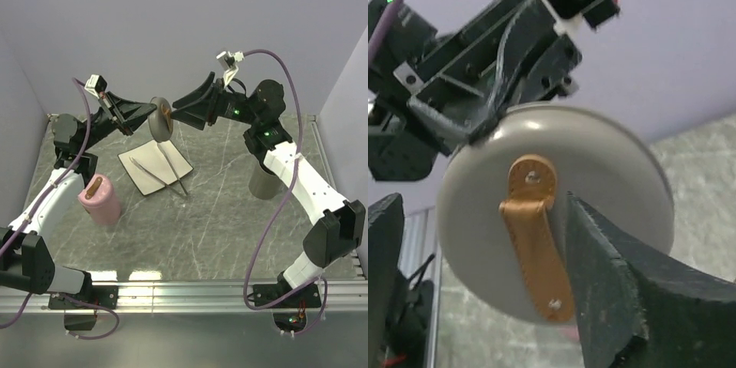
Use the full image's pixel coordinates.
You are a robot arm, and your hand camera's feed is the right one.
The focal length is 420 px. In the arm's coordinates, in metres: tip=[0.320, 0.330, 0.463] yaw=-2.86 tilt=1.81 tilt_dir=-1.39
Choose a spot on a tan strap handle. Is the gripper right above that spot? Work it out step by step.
Tan strap handle: at (538, 242)
Where the gripper would land: (543, 313)
Gap right in the picture ≈ 0.011 m
Gap up in the picture ≈ 0.008 m
Picture right, in the arm's axes = (cos(yaw), sin(yaw)) = (cos(-2.86), sin(-2.86)) = (-0.961, -0.278)
Picture up, in the arm's axes = (-sin(yaw), cos(yaw)) = (0.278, -0.961)
Move = gap right × picture right + gap up × picture up = 0.011 × (-0.961, -0.278) + 0.008 × (0.278, -0.961) = (-0.008, -0.011) m
Goal = tip + move = (0.320, 0.330) + (-0.008, -0.011) = (0.312, 0.319) m
Length of the move = √((-0.008)² + (-0.011)²) = 0.014 m
Lined up (within 0.02 m)? 0.014 < 0.02, so yes
